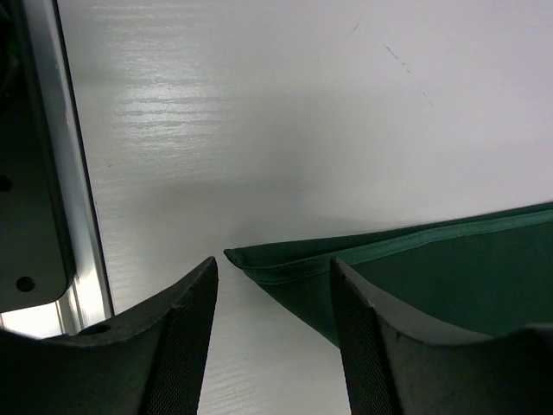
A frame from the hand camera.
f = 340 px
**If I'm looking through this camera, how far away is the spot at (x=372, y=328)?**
3.1 inches

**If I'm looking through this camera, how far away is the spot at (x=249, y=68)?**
6.2 inches

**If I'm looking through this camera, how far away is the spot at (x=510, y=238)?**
8.4 inches

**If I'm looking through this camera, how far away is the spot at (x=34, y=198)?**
5.2 inches

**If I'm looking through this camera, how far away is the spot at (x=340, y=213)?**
7.1 inches

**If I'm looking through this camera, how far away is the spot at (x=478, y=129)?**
7.8 inches

